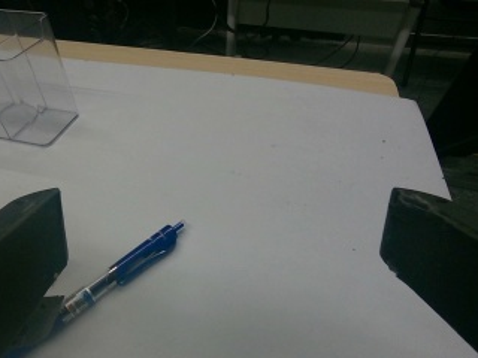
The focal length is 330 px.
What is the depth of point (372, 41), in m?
1.754
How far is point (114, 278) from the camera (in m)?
0.199
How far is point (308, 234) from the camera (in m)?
0.226
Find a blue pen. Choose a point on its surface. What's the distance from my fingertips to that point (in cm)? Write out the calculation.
Where the fingertips would meet: pixel (217, 197), depth ≈ 11.2 cm
Blue pen: pixel (156, 248), depth ≈ 21.4 cm
Ahead = object depth - fingertip depth = 21.4 - 11.2 = 10.2 cm
Right of the fingertips ≈ -3.2 cm
Down from the fingertips ≈ 3.9 cm
Distance = √(ahead² + right² + down²) = √(10.2² + (-3.2)² + 3.9²) = 11.4 cm
